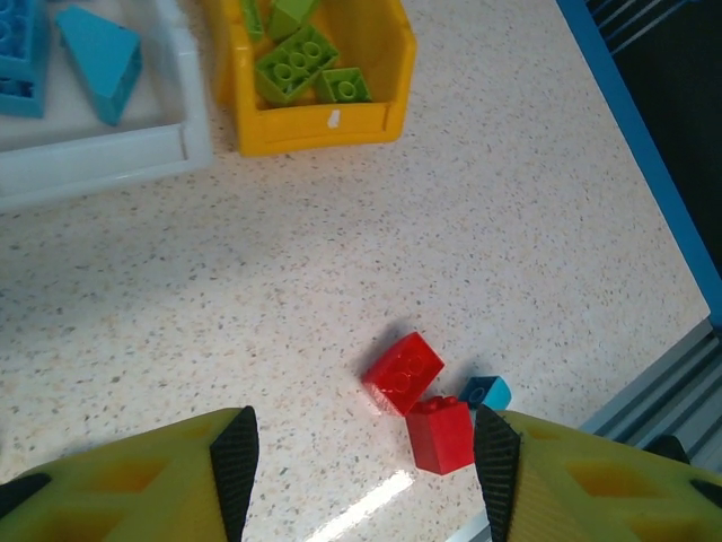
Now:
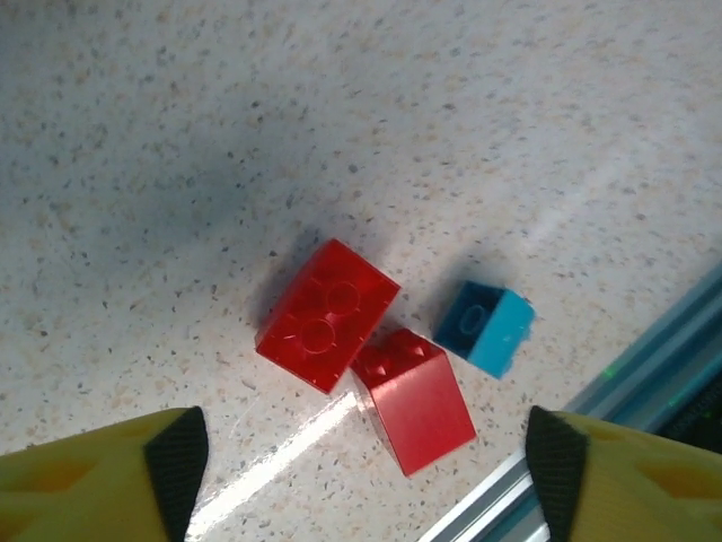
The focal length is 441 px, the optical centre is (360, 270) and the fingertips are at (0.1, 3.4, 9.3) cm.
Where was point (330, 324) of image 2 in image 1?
[408, 377]
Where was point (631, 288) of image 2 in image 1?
[562, 403]
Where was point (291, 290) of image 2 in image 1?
[384, 358]
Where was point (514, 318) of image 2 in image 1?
[500, 397]
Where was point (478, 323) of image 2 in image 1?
[481, 395]
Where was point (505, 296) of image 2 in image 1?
[497, 379]
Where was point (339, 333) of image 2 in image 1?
[411, 383]
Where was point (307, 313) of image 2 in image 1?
[395, 370]
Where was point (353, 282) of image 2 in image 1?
[421, 357]
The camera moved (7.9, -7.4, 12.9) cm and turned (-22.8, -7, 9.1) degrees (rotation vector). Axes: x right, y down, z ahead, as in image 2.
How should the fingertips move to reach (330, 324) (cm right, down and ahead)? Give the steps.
Same point in image 1: (408, 377)
Lens distortion: small
Without the rotation = (408, 377) rotated by (22.8, 7, -9.1) degrees = (466, 186)
Disparity in y = 186 − 324 = -138 px
Pixels from centre = 186 − 270 = -84 px
Depth = (focal length × move down − pixels from centre × move ahead) / disparity = (441 × (-7.4) − (-84) × 12.9) / (-138) = (-3263.4 − (-1083.6)) / (-138) = -2179.8 / (-138) = 15.8 cm
Right of the camera = (x − centre x) × depth / focal length = (330 − 360) × 15.8 / 441 = -1.1 cm
Down from the camera = (y − centre y) × depth / focal length = (324 − 270) × 15.8 / 441 = 1.9 cm
Offset = (right, down, depth) − fingertips = (-1.1, 1.9, 15.8) − (0.1, 3.4, 9.3) = (-1.2, -1.5, 6.5) cm
If I closed now, would that point be between the fingertips? no
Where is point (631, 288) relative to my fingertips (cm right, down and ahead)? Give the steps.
Same point in image 1: (562, 403)
Lens distortion: small
Without the rotation = (562, 403) rotated by (22.8, 7, -9.1) degrees = (631, 188)
Disparity in y = 188 − 288 = -100 px
Pixels from centre = 188 − 270 = -82 px
Depth = (focal length × move down − pixels from centre × move ahead) / disparity = (441 × (-7.4) − (-82) × 12.9) / (-100) = (-3263.4 − (-1057.8)) / (-100) = -2205.6 / (-100) = 22.1 cm
Right of the camera ≈ 13.8 cm
Down from the camera ≈ 0.9 cm
Offset = (right, down, depth) − fingertips = (13.8, 0.9, 22.1) − (0.1, 3.4, 9.3) = (13.7, -2.5, 12.8) cm
If I closed now, would that point be between the fingertips? no
